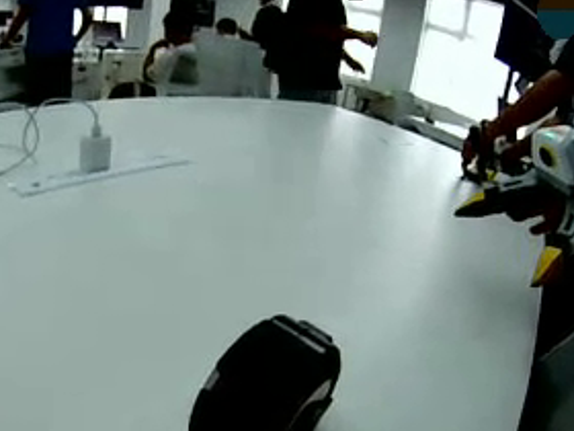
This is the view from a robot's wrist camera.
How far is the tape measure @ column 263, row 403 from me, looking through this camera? 6.9 in.
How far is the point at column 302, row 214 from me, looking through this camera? 23.9 in.
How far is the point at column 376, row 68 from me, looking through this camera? 220.0 in.
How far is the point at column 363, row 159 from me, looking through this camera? 42.5 in.
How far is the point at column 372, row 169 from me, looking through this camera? 39.2 in.
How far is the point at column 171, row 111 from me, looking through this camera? 45.5 in.
